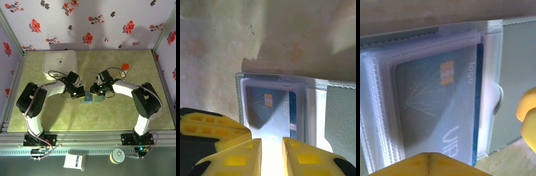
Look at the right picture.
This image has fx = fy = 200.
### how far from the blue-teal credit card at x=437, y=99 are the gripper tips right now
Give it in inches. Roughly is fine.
1

